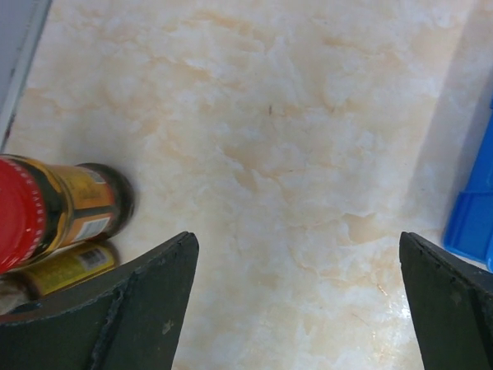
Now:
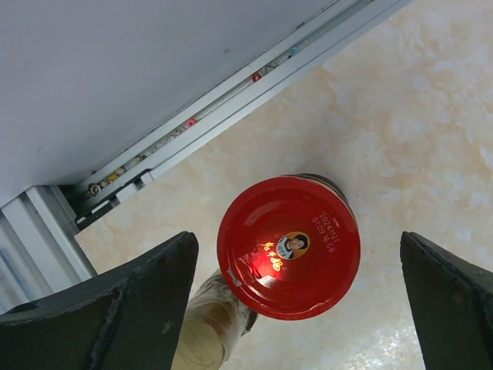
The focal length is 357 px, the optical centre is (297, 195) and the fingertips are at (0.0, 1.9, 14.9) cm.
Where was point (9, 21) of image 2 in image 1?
out of view
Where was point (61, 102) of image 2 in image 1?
out of view
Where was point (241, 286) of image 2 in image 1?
out of view
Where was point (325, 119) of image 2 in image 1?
[60, 123]
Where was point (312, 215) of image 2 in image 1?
out of view
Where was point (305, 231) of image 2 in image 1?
out of view
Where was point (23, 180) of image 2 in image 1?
out of view
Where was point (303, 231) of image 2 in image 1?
out of view
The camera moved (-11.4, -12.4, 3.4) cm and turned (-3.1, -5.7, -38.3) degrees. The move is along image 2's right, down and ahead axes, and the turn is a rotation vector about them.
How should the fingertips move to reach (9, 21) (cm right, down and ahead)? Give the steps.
Match in image 1: out of view, so can't triangulate
Depth by eye ≈ 14.9 cm
Right of the camera ≈ -12.2 cm
Down from the camera ≈ -7.3 cm
Offset = (right, down, depth) − fingertips = (-12.2, -7.3, 14.9) − (0.0, 1.9, 14.9) = (-12.2, -9.2, 0.0) cm
Between the fingers? no
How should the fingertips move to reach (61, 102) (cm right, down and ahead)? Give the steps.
Match in image 1: out of view, so can't triangulate
Depth by eye ≈ 22.2 cm
Right of the camera ≈ -14.9 cm
Down from the camera ≈ -5.8 cm
Offset = (right, down, depth) − fingertips = (-14.9, -5.8, 22.2) − (0.0, 1.9, 14.9) = (-14.9, -7.7, 7.3) cm
Between the fingers? no
